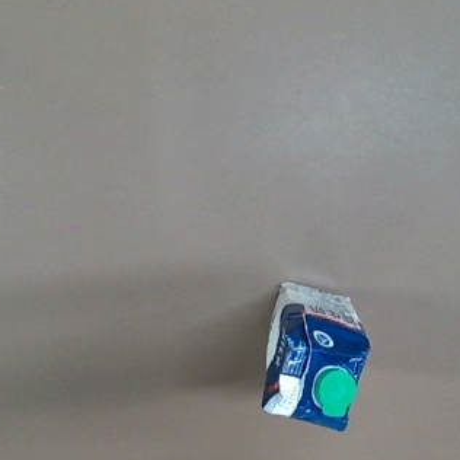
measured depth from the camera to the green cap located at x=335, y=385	42 cm.
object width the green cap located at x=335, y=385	3 cm.
